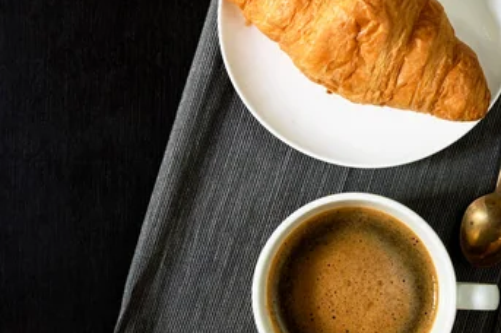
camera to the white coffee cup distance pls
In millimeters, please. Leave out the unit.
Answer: 617
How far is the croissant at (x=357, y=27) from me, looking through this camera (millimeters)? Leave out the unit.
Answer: 603
